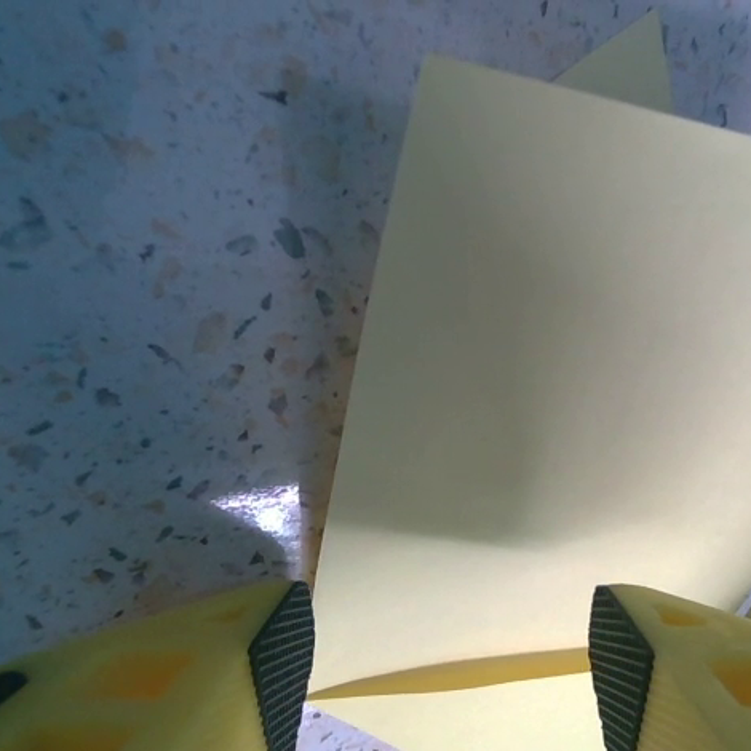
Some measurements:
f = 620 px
Operator: to reach the paper @ [643, 315] do the jaws go right?
Robot: yes
Operator: how far ahead along the gripper direction is the paper @ [643, 315]
No need to be exact. Write numbers in words.
Robot: one inch
